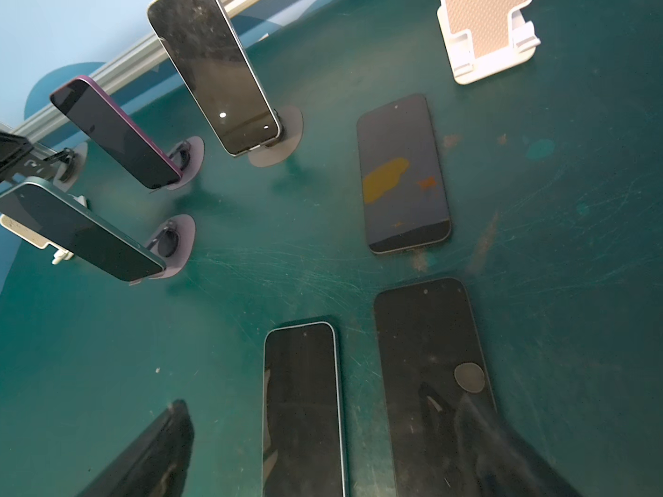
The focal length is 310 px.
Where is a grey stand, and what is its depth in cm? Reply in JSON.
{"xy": [270, 155], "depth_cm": 38.7}
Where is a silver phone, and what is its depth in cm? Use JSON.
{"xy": [33, 202], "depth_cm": 27.6}
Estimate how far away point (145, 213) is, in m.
0.474
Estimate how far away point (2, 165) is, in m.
0.318
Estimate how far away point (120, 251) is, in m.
0.334
